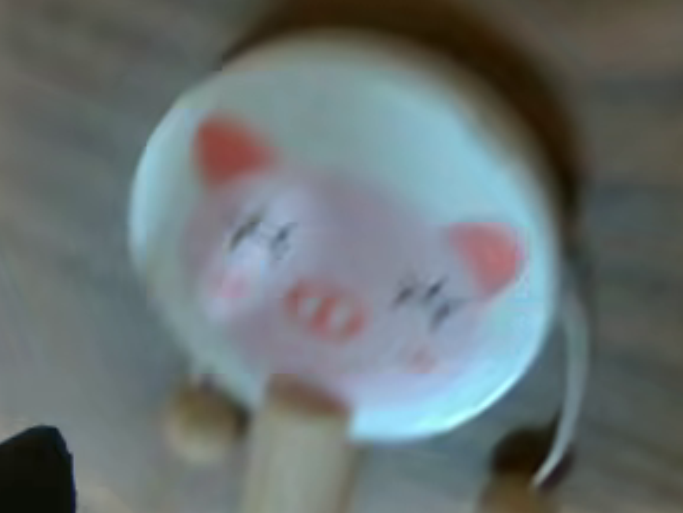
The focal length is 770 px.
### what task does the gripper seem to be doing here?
It looks to be over a toy rattle drum, maybe about to pick it up, but one frame doesn't make the task certain.

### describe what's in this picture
A blurry close-up of a round toy rattle drum with a pink pig face, a wooden handle and beads on cords, over a grayish-brown surface.

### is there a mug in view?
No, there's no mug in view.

### Does the small pig-face rattle drum located at (343, 237) appear closer to the camera than point (74, 440) in this picture?
yes

### What depth does the camera see point (627, 334) at in centimetres? Round it. Spell it out.
ten centimetres

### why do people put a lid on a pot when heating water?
The lid traps heat, so the water boils sooner.

### Any idea how far the small pig-face rattle drum located at (343, 237) is from point (74, 440) in centimetres? Round it. Spell it out.
eight centimetres

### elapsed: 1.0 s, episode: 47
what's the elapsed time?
1.0 s

### Along the viewing direction, how far away is point (258, 22) in centimetres? Round it. Spell it out.
nine centimetres

